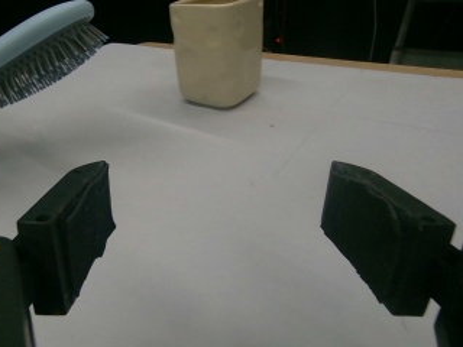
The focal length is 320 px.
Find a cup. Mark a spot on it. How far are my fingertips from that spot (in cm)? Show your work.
Where the fingertips would meet: pixel (216, 191), depth ≈ 11.2 cm
Cup: pixel (216, 25), depth ≈ 30.0 cm
Forward = object depth - fingertip depth = 30.0 - 11.2 = 18.8 cm
Right of the fingertips ≈ 1.4 cm
Down from the fingertips ≈ -14.8 cm
Straight-line distance = sqrt(forward^2 + right^2 + down^2) = sqrt(18.8^2 + 1.4^2 + (-14.8)^2) = 24.0 cm
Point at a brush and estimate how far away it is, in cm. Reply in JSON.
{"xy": [44, 48], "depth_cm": 23.5}
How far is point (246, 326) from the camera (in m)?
0.153
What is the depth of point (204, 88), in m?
0.346
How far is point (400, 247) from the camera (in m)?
0.071
